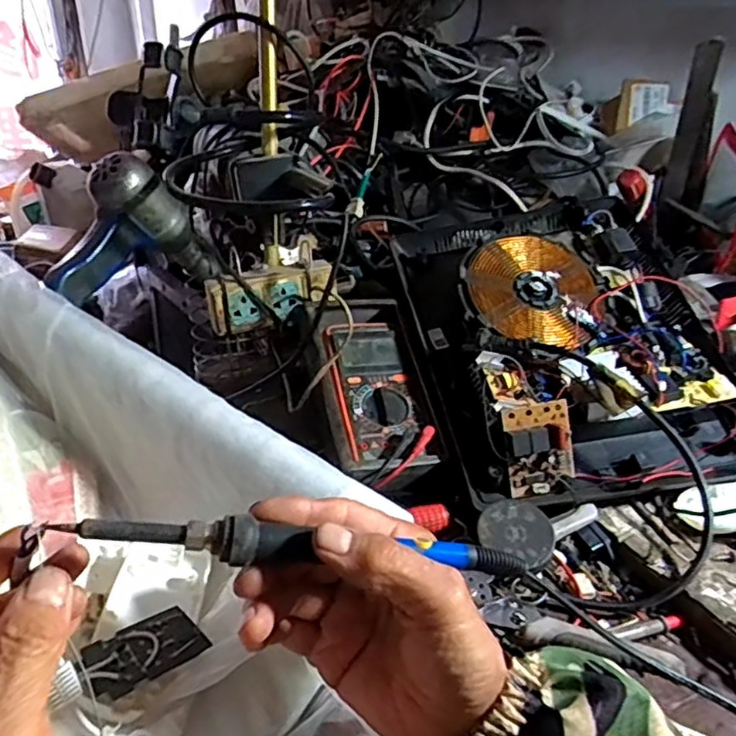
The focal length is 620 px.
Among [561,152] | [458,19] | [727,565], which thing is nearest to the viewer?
[727,565]

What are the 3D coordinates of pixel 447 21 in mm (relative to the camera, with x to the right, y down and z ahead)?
(179, -781, 1392)

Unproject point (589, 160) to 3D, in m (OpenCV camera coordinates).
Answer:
(0.330, -0.309, 0.920)

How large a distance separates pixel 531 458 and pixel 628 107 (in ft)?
2.691

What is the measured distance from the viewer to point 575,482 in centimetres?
53.9

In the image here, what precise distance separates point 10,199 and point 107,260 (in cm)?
228.2

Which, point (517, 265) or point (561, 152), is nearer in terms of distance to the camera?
point (517, 265)

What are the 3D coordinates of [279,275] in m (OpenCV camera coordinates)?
(-0.090, -0.094, 0.628)

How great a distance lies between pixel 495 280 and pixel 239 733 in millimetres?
463

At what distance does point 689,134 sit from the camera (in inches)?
32.79

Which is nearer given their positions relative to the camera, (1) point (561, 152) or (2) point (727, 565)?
(2) point (727, 565)

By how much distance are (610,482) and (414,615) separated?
0.335 m

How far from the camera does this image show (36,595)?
23.9 centimetres

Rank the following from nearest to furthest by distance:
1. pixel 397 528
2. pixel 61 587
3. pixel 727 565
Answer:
1. pixel 61 587
2. pixel 397 528
3. pixel 727 565

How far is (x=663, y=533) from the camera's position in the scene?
50.7 cm

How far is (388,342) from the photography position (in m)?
0.638

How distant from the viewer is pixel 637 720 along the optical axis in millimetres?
273

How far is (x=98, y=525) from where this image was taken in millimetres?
259

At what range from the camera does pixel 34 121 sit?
4.918 feet

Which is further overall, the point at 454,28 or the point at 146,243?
the point at 454,28

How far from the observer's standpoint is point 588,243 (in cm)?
71.7

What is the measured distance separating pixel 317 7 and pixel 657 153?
40.71 inches

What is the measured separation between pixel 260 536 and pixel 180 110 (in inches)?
13.38
